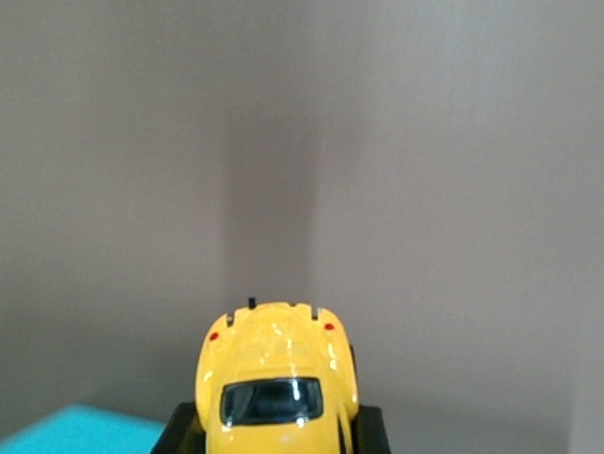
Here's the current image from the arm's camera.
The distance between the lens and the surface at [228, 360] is 0.15 meters.
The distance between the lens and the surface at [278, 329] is 0.15 meters.
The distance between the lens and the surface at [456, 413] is 0.29 meters.
